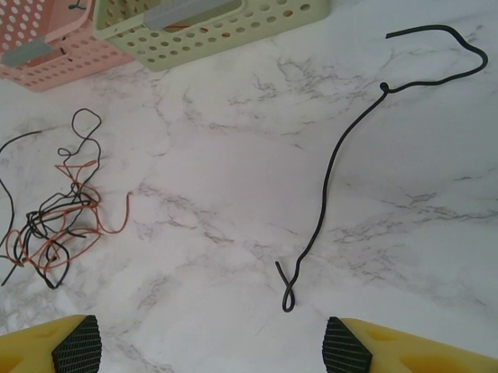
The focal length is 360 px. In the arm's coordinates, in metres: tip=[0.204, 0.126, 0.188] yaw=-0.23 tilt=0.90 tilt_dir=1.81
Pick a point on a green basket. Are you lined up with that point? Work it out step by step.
Green basket: pixel (170, 22)
Where the gripper would land if lowered vertically: (343, 322)
Offset right in the picture ~ -0.097 m
Offset up in the picture ~ 0.235 m
Picture right, in the arm's axes = (cos(yaw), sin(yaw)) = (cos(-0.23), sin(-0.23)) = (0.974, -0.228)
Picture up, in the arm's axes = (-sin(yaw), cos(yaw)) = (0.228, 0.974)
Move = offset right * picture right + offset up * picture up = -0.097 * (0.974, -0.228) + 0.235 * (0.228, 0.974) = (-0.041, 0.251) m
New position = tip + move = (0.204, 0.126) + (-0.041, 0.251) = (0.163, 0.377) m
Length of the move = sqrt((-0.041)**2 + 0.251**2) = 0.254 m
Lined up (within 0.02 m)? 0.254 >= 0.02, so no
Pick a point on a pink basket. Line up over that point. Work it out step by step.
Pink basket: pixel (39, 45)
Where the gripper would land if lowered vertically: (343, 322)
Offset right in the picture ~ -0.264 m
Offset up in the picture ~ 0.278 m
Picture right, in the arm's axes = (cos(yaw), sin(yaw)) = (cos(-0.23), sin(-0.23)) = (0.974, -0.228)
Picture up, in the arm's axes = (-sin(yaw), cos(yaw)) = (0.228, 0.974)
Move = offset right * picture right + offset up * picture up = -0.264 * (0.974, -0.228) + 0.278 * (0.228, 0.974) = (-0.194, 0.331) m
New position = tip + move = (0.204, 0.126) + (-0.194, 0.331) = (0.010, 0.457) m
Length of the move = sqrt((-0.194)**2 + 0.331**2) = 0.384 m
Lined up before moving (within 0.02 m)? 0.384 >= 0.02, so no
